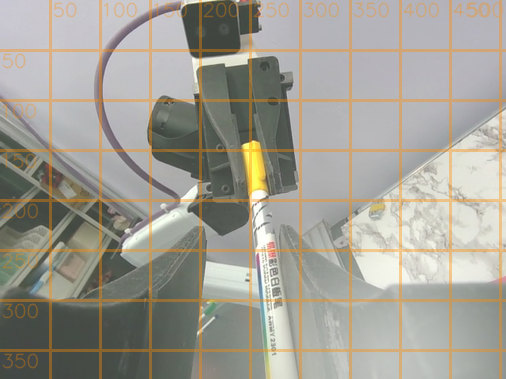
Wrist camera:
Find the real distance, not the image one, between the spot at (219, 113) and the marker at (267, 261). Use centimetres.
Roughly 11.5 cm.

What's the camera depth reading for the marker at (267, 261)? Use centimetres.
Roughly 12.6 cm.

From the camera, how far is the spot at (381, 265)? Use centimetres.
Roughly 58.1 cm.

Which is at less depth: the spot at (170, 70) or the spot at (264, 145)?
The spot at (264, 145).

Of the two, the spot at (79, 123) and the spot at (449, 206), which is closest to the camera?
The spot at (449, 206).

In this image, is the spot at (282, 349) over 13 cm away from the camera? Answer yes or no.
No.

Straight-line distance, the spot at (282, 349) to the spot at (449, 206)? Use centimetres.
Roughly 57.0 cm.

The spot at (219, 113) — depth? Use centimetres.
Roughly 20.5 cm.

